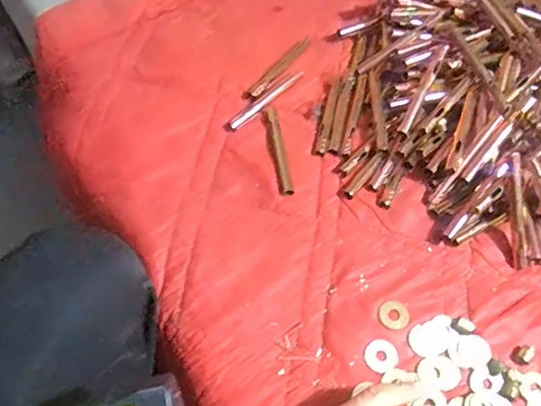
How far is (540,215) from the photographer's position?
399mm

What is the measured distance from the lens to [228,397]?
34.2 centimetres

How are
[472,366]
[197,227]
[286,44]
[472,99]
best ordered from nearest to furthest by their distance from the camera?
1. [472,366]
2. [197,227]
3. [472,99]
4. [286,44]

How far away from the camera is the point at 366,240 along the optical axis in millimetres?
401

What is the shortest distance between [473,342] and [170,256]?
22.7 cm

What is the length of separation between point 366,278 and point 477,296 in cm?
8.3

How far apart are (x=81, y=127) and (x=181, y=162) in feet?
0.322

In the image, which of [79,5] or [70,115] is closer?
[70,115]

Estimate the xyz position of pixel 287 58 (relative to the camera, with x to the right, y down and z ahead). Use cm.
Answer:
(1.6, -13.6, 48.4)

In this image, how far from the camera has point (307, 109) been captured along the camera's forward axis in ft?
1.516

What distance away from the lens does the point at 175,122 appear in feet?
1.476

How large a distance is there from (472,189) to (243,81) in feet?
0.722

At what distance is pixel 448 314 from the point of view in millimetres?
375

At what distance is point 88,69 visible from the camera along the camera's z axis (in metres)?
0.485

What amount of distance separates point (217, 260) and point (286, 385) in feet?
0.332

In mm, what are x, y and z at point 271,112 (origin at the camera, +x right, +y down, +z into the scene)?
(1, -80, 451)

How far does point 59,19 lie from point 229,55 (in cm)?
18.1

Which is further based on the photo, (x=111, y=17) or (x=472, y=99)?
(x=111, y=17)

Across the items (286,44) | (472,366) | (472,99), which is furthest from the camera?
(286,44)

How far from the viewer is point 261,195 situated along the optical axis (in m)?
0.414

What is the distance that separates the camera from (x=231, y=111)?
45.7cm

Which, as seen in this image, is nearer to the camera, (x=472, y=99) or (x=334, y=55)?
(x=472, y=99)

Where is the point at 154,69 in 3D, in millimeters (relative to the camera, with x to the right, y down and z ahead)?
(-108, -124, 481)
